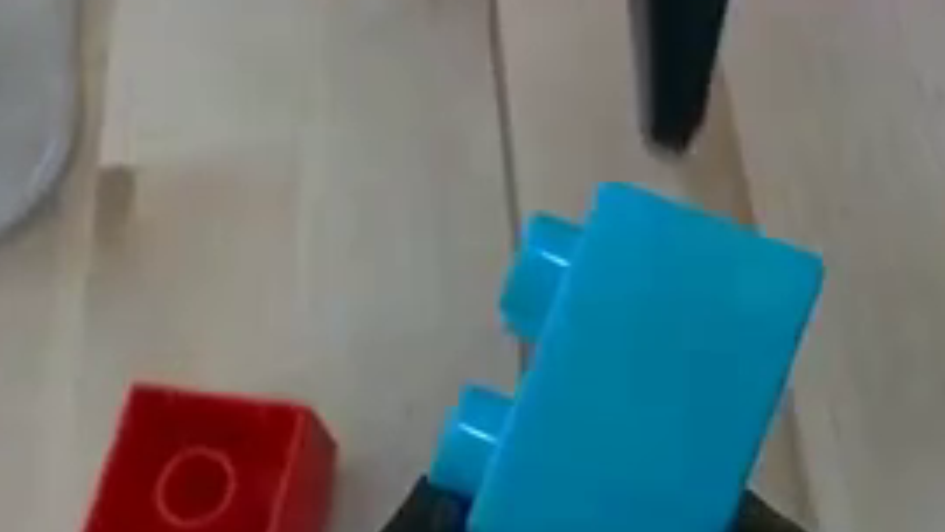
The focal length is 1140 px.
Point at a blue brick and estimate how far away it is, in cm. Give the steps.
Location: (642, 400)
Endpoints: (527, 357), (761, 450)
Span in the image = √((761 - 527)² + (450 - 357)²) = 252 px
Real span ≈ 1.8 cm
Distance from the camera = focal length × real span / span in the image = 1140 × 1.8 / 252 = 8.1 cm
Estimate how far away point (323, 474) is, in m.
0.192
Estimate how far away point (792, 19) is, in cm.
22.9
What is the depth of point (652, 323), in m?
0.082
